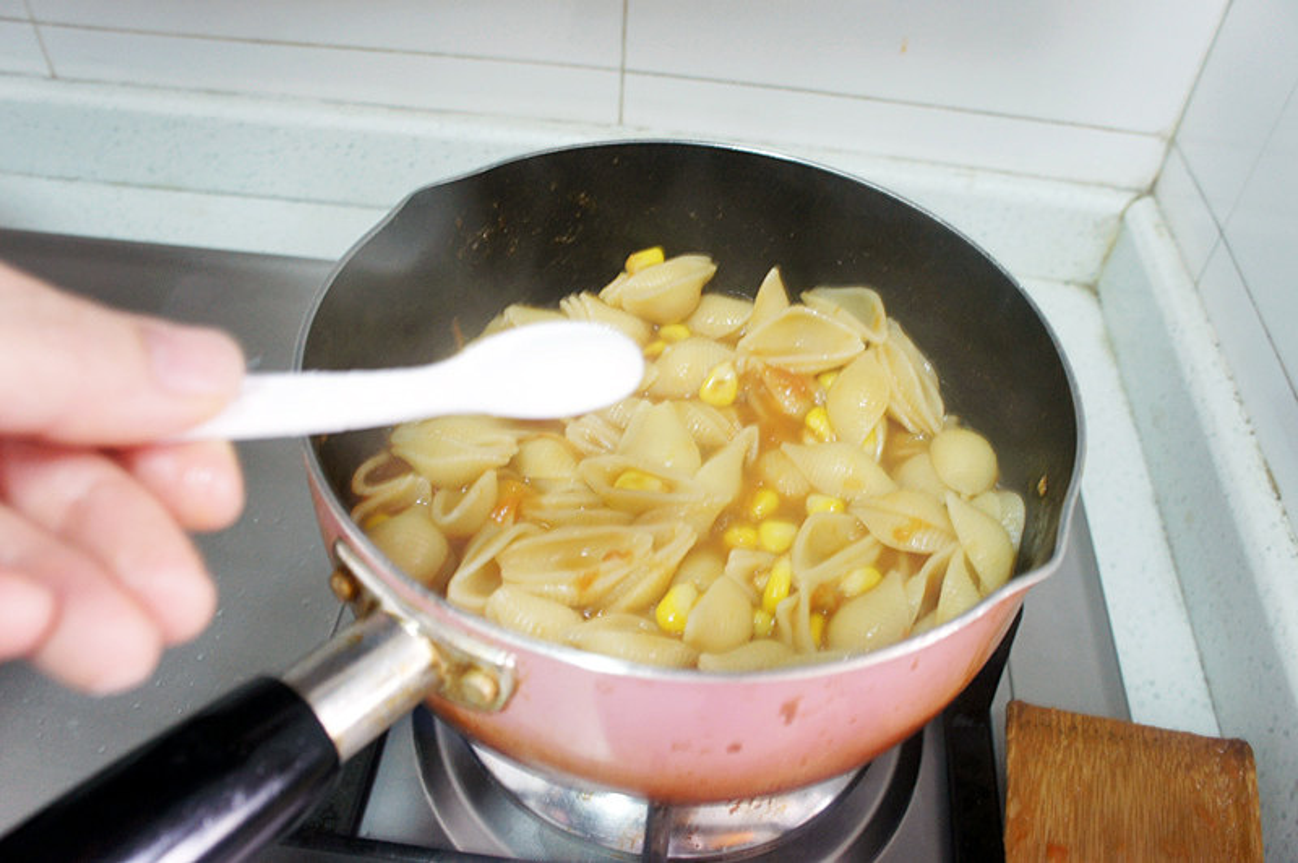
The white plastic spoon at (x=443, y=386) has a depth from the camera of 9.1 inches.
